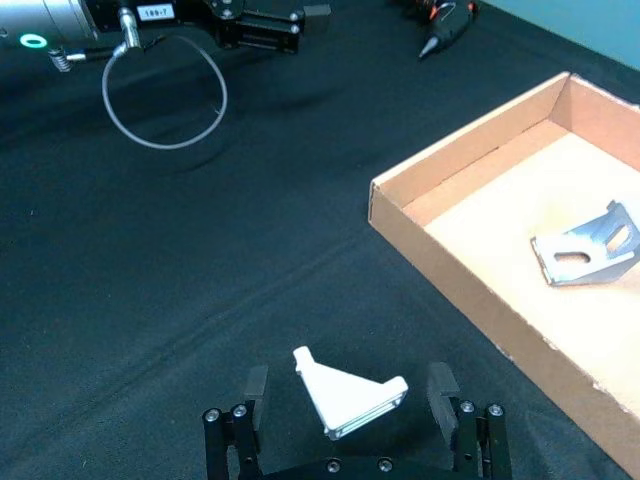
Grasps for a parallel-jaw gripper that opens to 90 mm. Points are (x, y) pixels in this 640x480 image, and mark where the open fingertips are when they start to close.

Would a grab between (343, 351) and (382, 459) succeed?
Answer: Yes

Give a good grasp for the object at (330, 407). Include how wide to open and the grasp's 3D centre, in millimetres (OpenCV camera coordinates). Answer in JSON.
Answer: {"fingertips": [[274, 375], [421, 398]], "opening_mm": 76, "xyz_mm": [14, 75, 202]}

